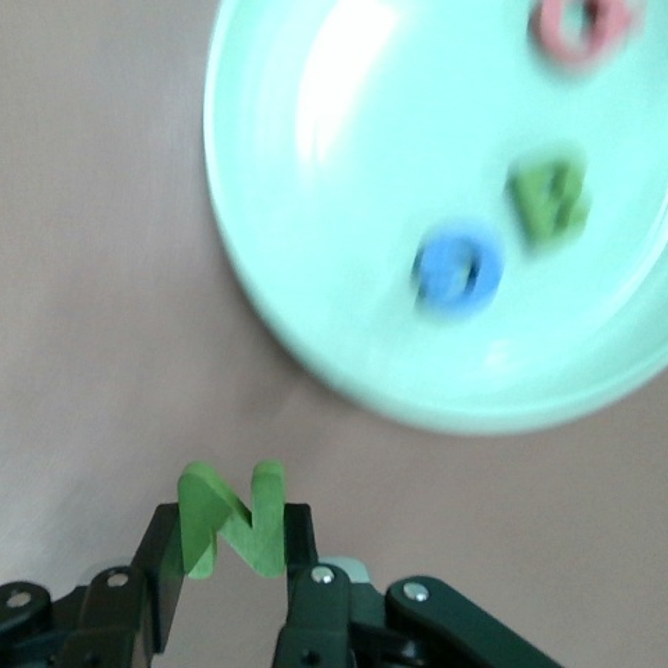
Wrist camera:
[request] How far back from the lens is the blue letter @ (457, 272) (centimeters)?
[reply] 20 centimeters
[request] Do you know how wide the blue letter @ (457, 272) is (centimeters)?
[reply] 3 centimeters
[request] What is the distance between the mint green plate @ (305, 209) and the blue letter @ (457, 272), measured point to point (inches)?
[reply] 2 inches
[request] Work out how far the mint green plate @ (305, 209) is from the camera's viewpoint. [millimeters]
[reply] 195 millimeters
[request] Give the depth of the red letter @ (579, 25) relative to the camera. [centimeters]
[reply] 19 centimeters
